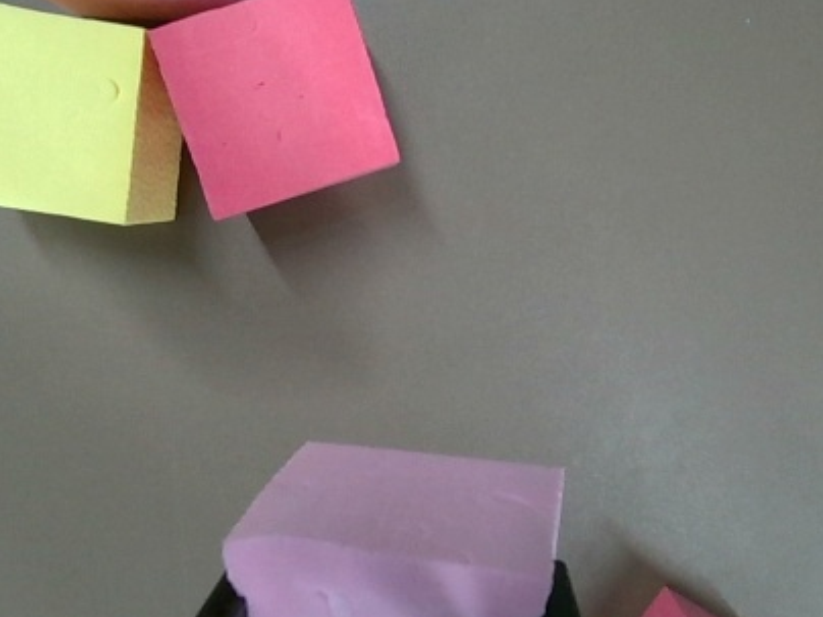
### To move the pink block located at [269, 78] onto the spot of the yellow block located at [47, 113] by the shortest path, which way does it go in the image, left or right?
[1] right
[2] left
2

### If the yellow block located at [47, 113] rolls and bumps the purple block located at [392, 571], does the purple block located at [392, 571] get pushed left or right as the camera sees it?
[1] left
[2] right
2

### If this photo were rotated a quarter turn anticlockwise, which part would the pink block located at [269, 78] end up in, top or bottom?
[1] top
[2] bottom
2

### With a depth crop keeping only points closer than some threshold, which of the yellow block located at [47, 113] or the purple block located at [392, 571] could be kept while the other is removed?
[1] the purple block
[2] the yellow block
1

